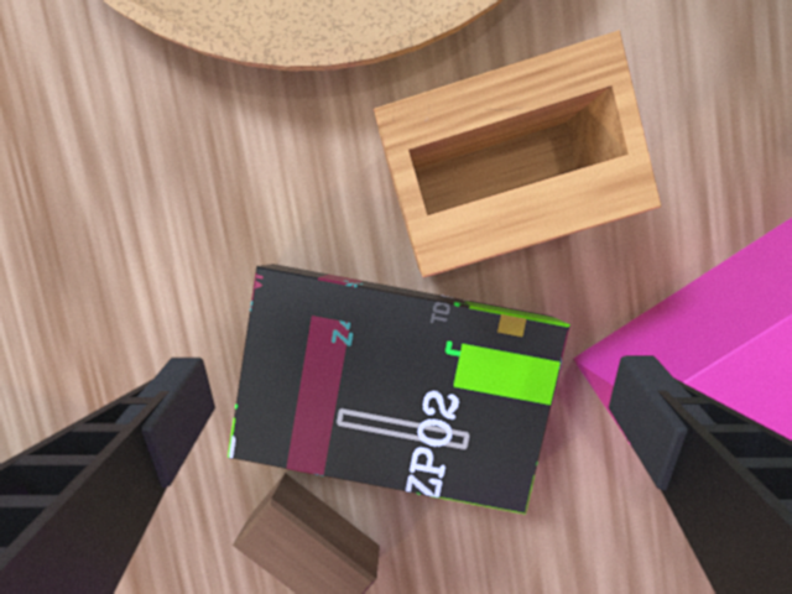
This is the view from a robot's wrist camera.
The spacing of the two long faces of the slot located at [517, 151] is 1.7 cm.
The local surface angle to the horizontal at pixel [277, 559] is 0°.
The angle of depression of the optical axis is 84°.
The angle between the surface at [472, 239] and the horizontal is 0°.
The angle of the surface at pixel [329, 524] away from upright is 0°.
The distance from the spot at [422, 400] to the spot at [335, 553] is 6.5 cm.
